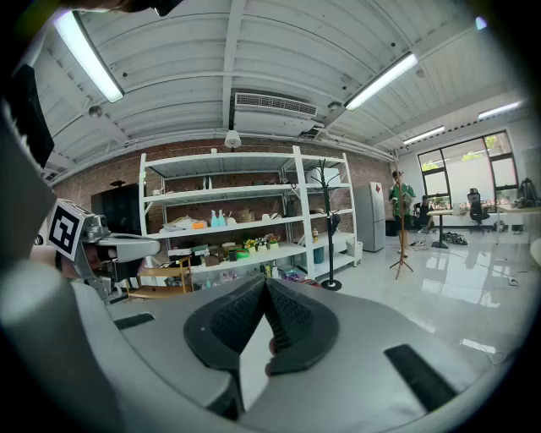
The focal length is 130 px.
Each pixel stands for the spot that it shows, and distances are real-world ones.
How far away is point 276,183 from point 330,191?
3.747 feet

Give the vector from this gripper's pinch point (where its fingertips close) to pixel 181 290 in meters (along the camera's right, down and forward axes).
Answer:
(-0.949, 0.785, 1.035)

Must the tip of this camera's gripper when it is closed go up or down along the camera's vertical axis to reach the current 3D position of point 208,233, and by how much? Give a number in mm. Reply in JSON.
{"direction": "down", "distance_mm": 240}

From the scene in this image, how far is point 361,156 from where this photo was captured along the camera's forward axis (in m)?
2.998

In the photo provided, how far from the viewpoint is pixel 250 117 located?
62.65 inches

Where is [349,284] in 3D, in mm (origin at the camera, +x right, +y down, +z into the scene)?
(1150, 971, 1477)

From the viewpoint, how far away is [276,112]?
1.624 meters

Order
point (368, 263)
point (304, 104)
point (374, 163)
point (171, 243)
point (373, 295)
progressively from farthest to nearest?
point (374, 163) > point (368, 263) > point (171, 243) > point (304, 104) > point (373, 295)

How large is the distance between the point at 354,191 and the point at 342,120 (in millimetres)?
1595

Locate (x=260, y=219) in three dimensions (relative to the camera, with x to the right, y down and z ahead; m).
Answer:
(-0.110, 0.070, 2.131)

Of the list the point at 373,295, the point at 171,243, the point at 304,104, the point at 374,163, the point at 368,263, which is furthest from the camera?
the point at 374,163

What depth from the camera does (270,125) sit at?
184.8 cm

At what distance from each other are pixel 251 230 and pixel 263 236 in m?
0.228

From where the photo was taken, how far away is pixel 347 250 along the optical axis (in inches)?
82.27

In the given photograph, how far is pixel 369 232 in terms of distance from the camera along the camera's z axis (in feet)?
7.598

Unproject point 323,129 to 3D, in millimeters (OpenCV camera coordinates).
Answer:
(1060, -1618, 2038)

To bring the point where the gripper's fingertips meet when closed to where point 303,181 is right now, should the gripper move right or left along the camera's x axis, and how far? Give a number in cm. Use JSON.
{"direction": "right", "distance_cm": 49.3}

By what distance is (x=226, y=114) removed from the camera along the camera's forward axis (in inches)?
61.99

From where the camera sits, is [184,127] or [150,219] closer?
[150,219]

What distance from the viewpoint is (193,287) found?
4.315 feet

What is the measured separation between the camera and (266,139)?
2185 mm

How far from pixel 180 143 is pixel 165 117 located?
526mm

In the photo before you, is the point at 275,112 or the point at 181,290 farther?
the point at 275,112

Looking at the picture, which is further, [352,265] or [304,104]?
[352,265]

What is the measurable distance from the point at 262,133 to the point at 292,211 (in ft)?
4.986

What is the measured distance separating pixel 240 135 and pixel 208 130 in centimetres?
54.0

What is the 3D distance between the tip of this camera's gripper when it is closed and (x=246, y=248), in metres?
1.616
